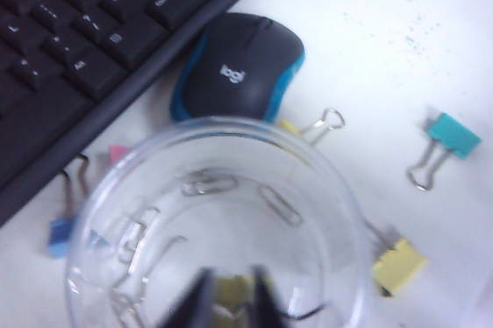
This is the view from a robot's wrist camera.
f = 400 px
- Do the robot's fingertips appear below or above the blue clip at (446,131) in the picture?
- below
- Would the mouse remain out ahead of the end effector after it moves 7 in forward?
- no
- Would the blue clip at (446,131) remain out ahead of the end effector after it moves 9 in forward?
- no
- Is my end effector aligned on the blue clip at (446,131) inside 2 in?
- no
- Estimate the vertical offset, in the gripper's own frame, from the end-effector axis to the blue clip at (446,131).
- 1.7 in down
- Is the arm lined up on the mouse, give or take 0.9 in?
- yes
